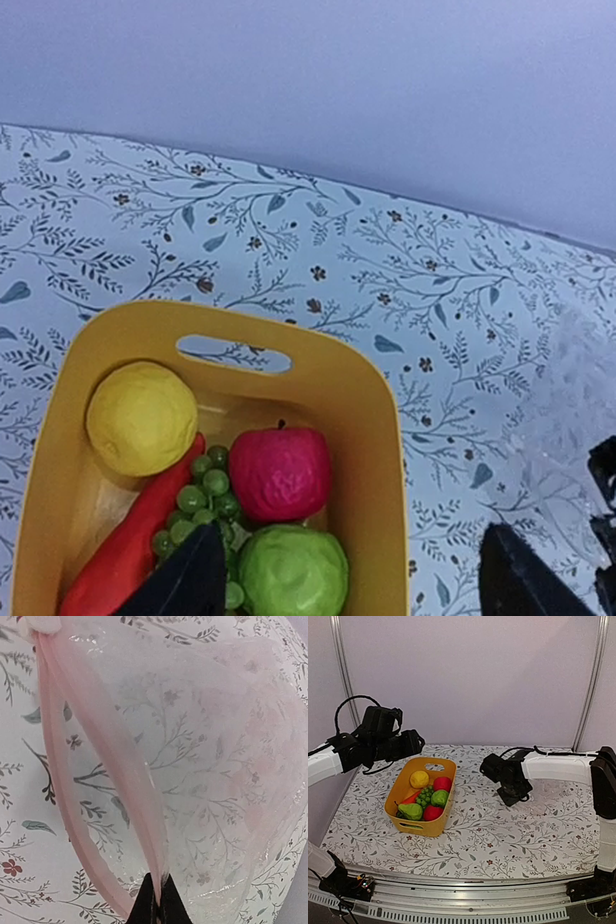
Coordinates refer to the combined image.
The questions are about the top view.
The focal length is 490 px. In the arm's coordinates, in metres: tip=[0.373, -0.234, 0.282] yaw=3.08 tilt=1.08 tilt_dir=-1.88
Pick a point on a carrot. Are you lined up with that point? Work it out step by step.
Carrot: pixel (127, 551)
Going straight down, the gripper lands at: (196, 565)
Error right in the picture ≈ -0.050 m
Error up in the picture ≈ 0.002 m
Picture right, in the arm's axes = (cos(yaw), sin(yaw)) = (cos(3.08), sin(3.08)) = (-0.998, 0.062)
Picture up, in the arm's axes = (-sin(yaw), cos(yaw)) = (-0.062, -0.998)
Move = error right × picture right + error up × picture up = -0.050 × (-0.998, 0.062) + 0.002 × (-0.062, -0.998) = (0.050, -0.005) m
New position = tip + move = (0.373, -0.234) + (0.050, -0.005) = (0.423, -0.239) m
Distance to move = √(0.050² + (-0.005)²) = 0.050 m
Lined up (within 0.02 m)? 0.050 ≥ 0.02, so no
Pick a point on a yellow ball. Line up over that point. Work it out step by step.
Yellow ball: pixel (141, 418)
Going straight down, the gripper lands at: (196, 565)
Error right in the picture ≈ -0.051 m
Error up in the picture ≈ 0.084 m
Picture right, in the arm's axes = (cos(yaw), sin(yaw)) = (cos(3.08), sin(3.08)) = (-0.998, 0.062)
Picture up, in the arm's axes = (-sin(yaw), cos(yaw)) = (-0.062, -0.998)
Move = error right × picture right + error up × picture up = -0.051 × (-0.998, 0.062) + 0.084 × (-0.062, -0.998) = (0.046, -0.087) m
New position = tip + move = (0.373, -0.234) + (0.046, -0.087) = (0.419, -0.321) m
Distance to move = √(0.046² + (-0.087)²) = 0.098 m
Lined up before the move (within 0.02 m)? 0.098 ≥ 0.02, so no
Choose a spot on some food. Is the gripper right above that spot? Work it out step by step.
Food: pixel (280, 472)
Going straight down, the gripper lands at: (196, 565)
Error right in the picture ≈ 0.041 m
Error up in the picture ≈ 0.065 m
Picture right, in the arm's axes = (cos(yaw), sin(yaw)) = (cos(3.08), sin(3.08)) = (-0.998, 0.062)
Picture up, in the arm's axes = (-sin(yaw), cos(yaw)) = (-0.062, -0.998)
Move = error right × picture right + error up × picture up = 0.041 × (-0.998, 0.062) + 0.065 × (-0.062, -0.998) = (-0.045, -0.062) m
New position = tip + move = (0.373, -0.234) + (-0.045, -0.062) = (0.328, -0.296) m
Distance to move = √((-0.045)² + (-0.062)²) = 0.077 m
Lined up (within 0.02 m)? 0.077 ≥ 0.02, so no
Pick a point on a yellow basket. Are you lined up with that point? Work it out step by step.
Yellow basket: pixel (376, 451)
Going straight down, the gripper lands at: (196, 565)
Error right in the picture ≈ 0.099 m
Error up in the picture ≈ 0.079 m
Picture right, in the arm's axes = (cos(yaw), sin(yaw)) = (cos(3.08), sin(3.08)) = (-0.998, 0.062)
Picture up, in the arm's axes = (-sin(yaw), cos(yaw)) = (-0.062, -0.998)
Move = error right × picture right + error up × picture up = 0.099 × (-0.998, 0.062) + 0.079 × (-0.062, -0.998) = (-0.104, -0.073) m
New position = tip + move = (0.373, -0.234) + (-0.104, -0.073) = (0.269, -0.307) m
Distance to move = √((-0.104)² + (-0.073)²) = 0.127 m
Lined up (within 0.02 m)? 0.127 ≥ 0.02, so no
